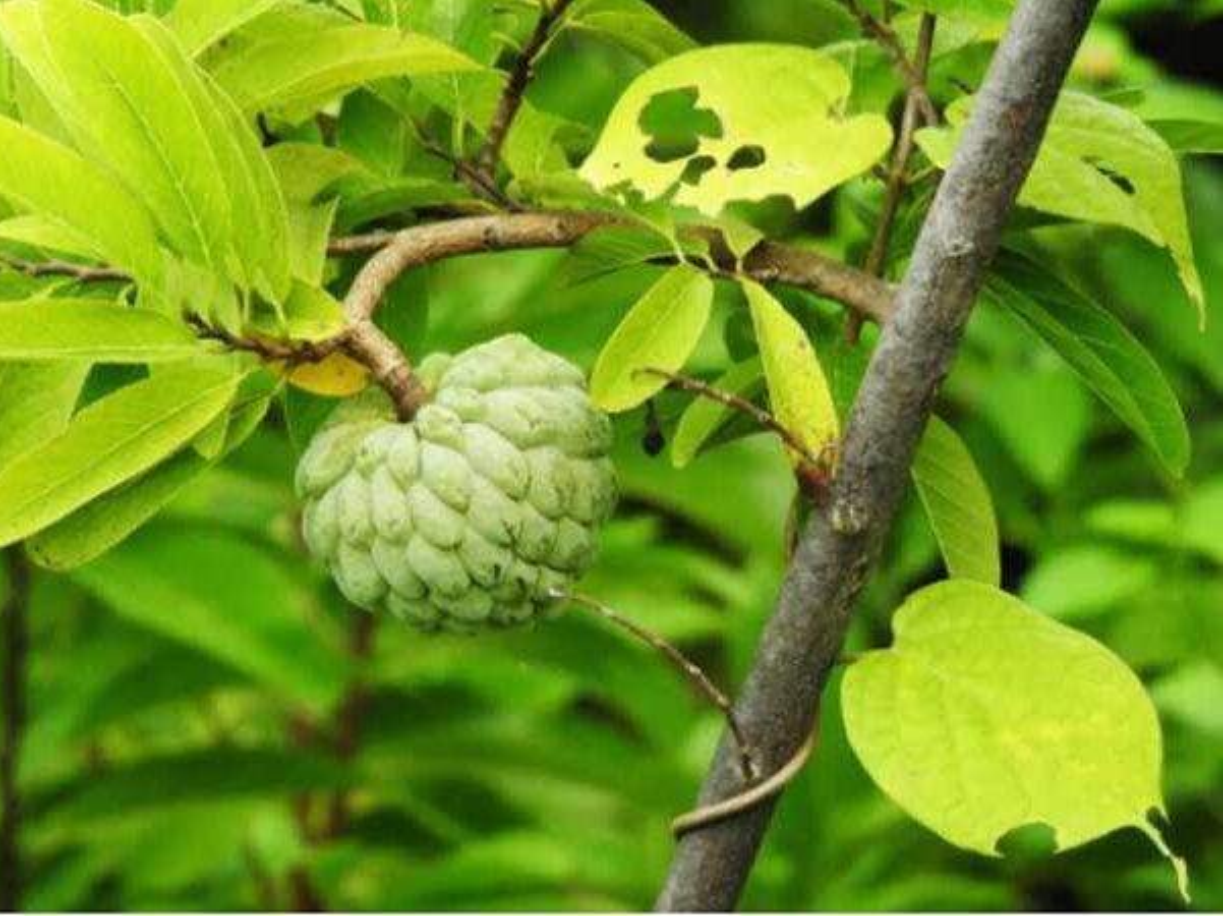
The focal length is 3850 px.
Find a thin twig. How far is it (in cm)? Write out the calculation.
Pixel: (680, 664)
Edges: (552, 589), (755, 768)
Size in pixels = √((755 - 552)² + (768 - 589)²) = 271 px
Real size ≈ 6.8 cm
Distance = focal length × real size / size in pixels = 3850 × 6.8 / 271 = 96.6 cm
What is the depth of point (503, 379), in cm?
98.2
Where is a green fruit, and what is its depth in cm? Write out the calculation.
Pixel: (464, 491)
Edges: (318, 556), (607, 422)
Size in pixels = √((607 - 318)² + (556 - 422)²) = 319 px
Real size ≈ 8.1 cm
Distance = focal length × real size / size in pixels = 3850 × 8.1 / 319 = 97.8 cm
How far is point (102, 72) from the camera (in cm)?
93.7
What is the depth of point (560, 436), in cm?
98.0
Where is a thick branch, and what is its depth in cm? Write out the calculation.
Pixel: (544, 237)
Edges: (348, 290), (882, 281)
Size in pixels = √((882 - 348)² + (290 - 281)²) = 534 px
Real size ≈ 13.9 cm
Distance = focal length × real size / size in pixels = 3850 × 13.9 / 534 = 100.2 cm
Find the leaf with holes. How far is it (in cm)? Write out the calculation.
Pixel: (1004, 723)
Edges: (857, 662), (1162, 800)
Size in pixels = √((1162 - 857)² + (800 - 662)²) = 335 px
Real size ≈ 8.2 cm
Distance = focal length × real size / size in pixels = 3850 × 8.2 / 335 = 94.2 cm
